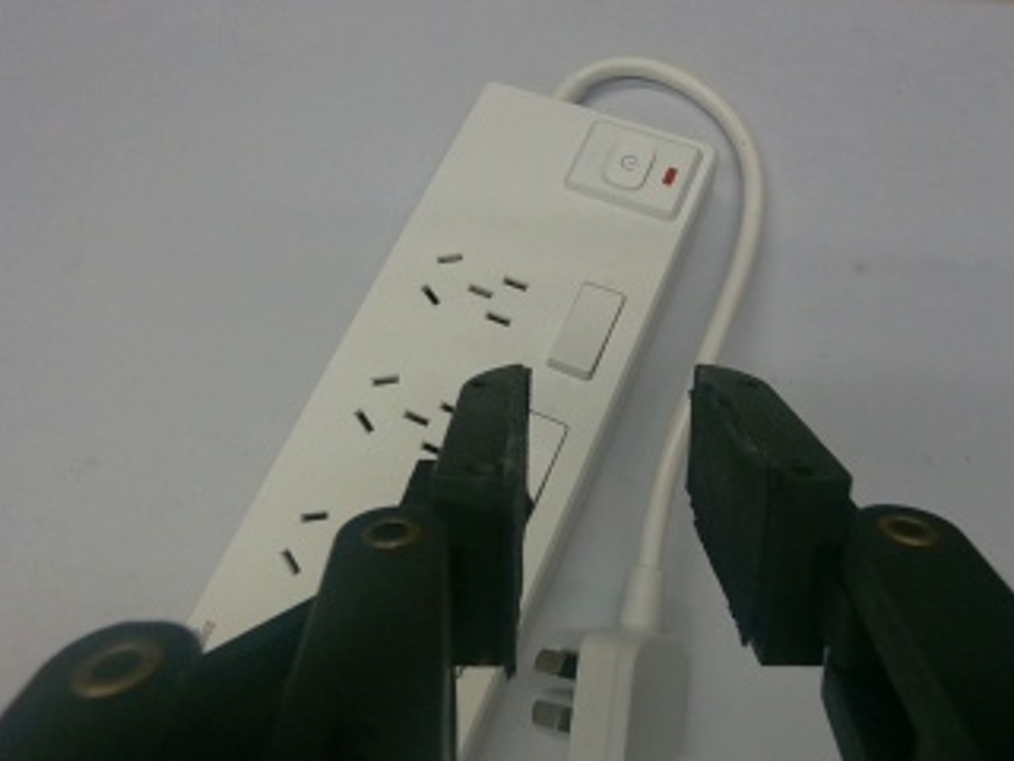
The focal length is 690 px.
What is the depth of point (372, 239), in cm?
25.2
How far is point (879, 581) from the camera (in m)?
0.063
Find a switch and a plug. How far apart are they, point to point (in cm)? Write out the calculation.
Switch: at (587, 328), depth ~ 20.5 cm
Plug: at (622, 718), depth ~ 16.0 cm
Offset in the image plane ~ 9.5 cm
Depth offset = 20.5 - 16.0 = 4.5 cm
Distance = sqrt(offset in the image plane**2 + depth offset**2) = sqrt(9.5**2 + 4.5**2) = 10.5 cm
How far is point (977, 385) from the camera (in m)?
0.215
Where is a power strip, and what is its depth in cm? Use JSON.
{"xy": [524, 274], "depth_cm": 21.4}
